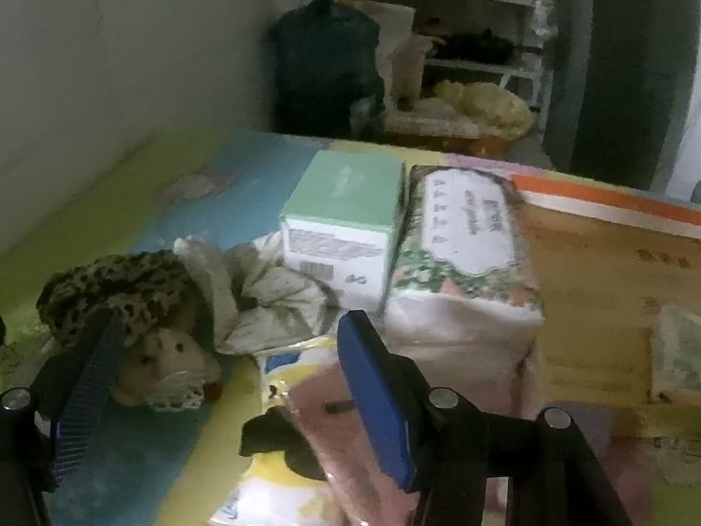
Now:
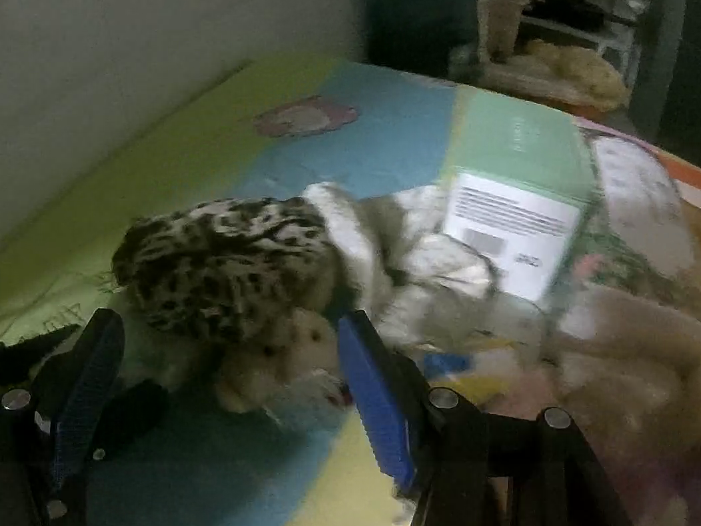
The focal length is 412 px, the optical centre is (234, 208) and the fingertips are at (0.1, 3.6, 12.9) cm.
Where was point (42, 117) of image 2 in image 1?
out of view
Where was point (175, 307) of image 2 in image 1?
[76, 332]
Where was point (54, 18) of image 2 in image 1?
out of view
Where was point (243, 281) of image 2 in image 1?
[121, 310]
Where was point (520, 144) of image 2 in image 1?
[341, 190]
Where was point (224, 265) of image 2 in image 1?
[108, 300]
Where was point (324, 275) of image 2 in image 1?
[188, 303]
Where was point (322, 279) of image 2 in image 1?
[186, 306]
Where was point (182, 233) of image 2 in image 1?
[80, 280]
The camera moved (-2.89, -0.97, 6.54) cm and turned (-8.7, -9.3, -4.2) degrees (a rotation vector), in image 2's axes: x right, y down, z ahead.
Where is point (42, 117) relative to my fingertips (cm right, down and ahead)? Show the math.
In image 1: out of view, so can't triangulate
Depth ~ 27.2 cm
Right of the camera ~ -14.0 cm
Down from the camera ~ -6.7 cm
Offset = (right, down, depth) - fingertips = (-14.0, -6.7, 27.2) - (0.1, 3.6, 12.9) = (-14.1, -10.3, 14.3) cm
Between the fingers? no
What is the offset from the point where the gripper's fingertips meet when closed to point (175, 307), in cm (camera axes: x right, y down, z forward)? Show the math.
In image 1: (76, 332)
Lens distortion: too large to triangulate
Depth ~ 13.9 cm
Right of the camera = (x - centre x) * depth / focal length = (175 - 234) * 13.9 / 412 = -2.0 cm
Down from the camera = (y - centre y) * depth / focal length = (307 - 208) * 13.9 / 412 = 3.3 cm
Offset = (right, down, depth) - fingertips = (-2.0, 3.3, 13.9) - (0.1, 3.6, 12.9) = (-2.1, -0.3, 1.0) cm
Between the fingers? maybe
